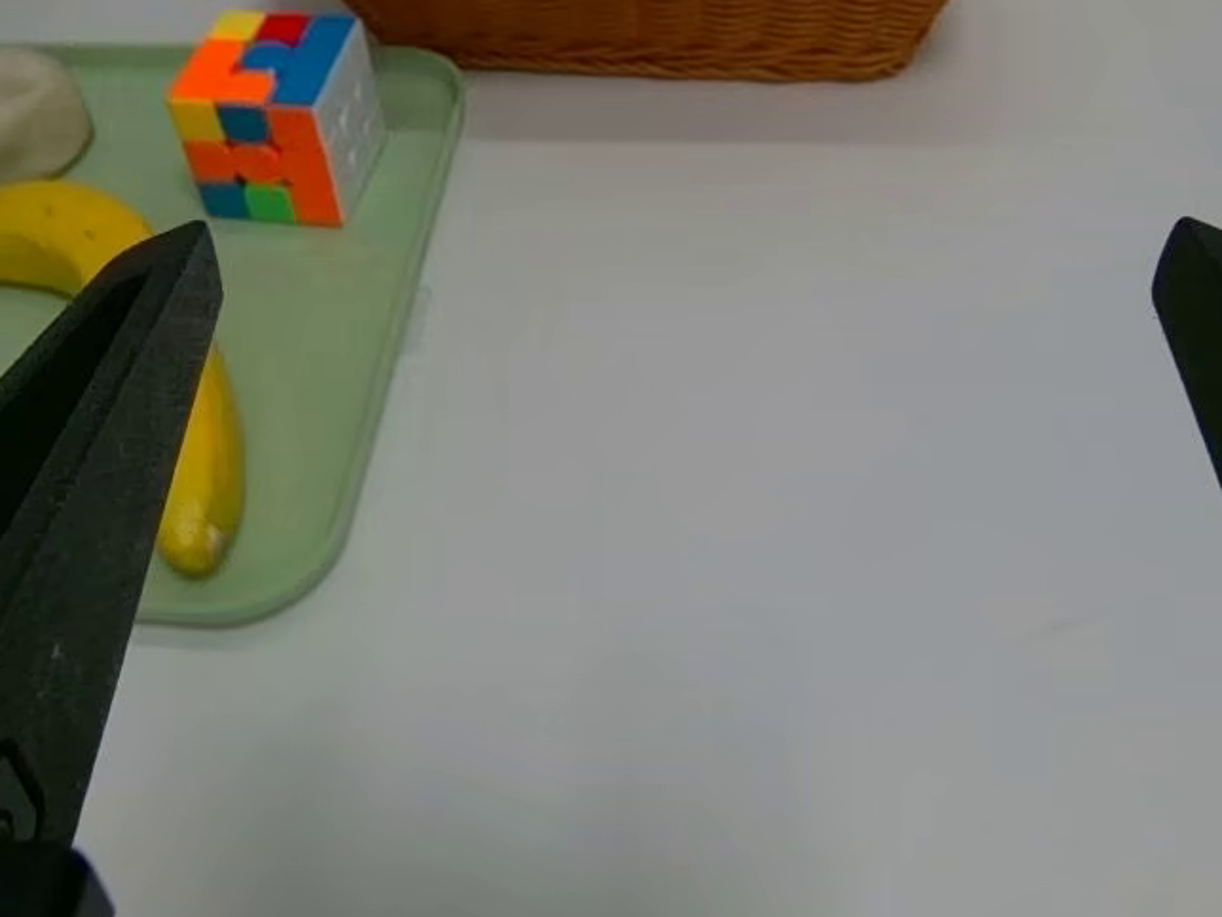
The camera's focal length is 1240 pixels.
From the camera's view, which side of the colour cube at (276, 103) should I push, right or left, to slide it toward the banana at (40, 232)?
Right.
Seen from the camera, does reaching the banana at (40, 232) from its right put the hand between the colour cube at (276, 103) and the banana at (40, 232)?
Yes.
